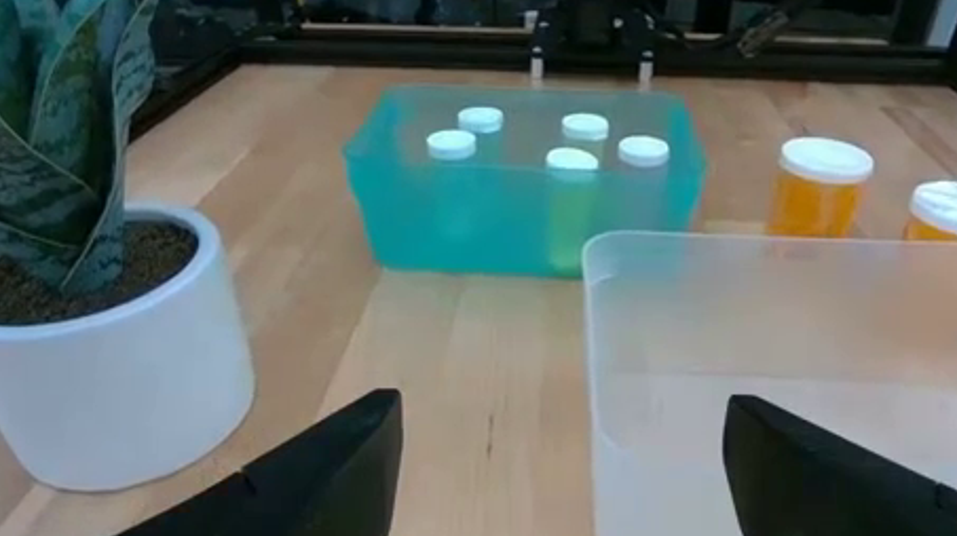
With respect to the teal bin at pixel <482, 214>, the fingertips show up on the right side of the frame.
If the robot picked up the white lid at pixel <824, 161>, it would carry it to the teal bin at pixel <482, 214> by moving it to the left in the frame.
